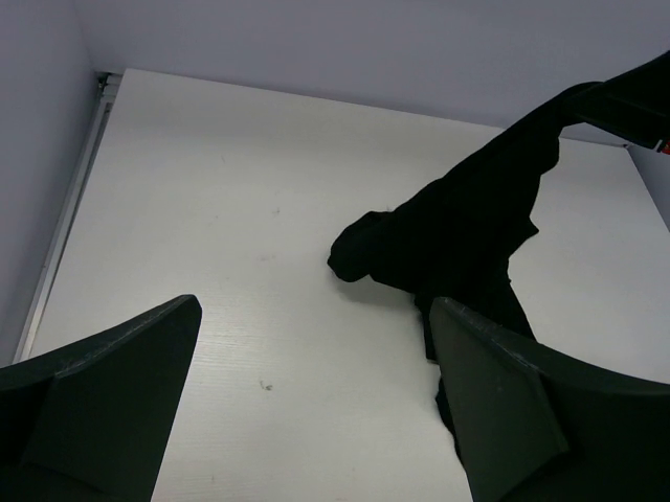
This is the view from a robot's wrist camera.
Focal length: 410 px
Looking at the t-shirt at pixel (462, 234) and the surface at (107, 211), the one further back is the surface at (107, 211).
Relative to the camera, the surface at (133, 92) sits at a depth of 72.3 centimetres.
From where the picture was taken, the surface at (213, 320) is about 55.0 centimetres away.
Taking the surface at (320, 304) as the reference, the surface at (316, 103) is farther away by 21.2 centimetres.
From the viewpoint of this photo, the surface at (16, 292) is 51.3 centimetres away.
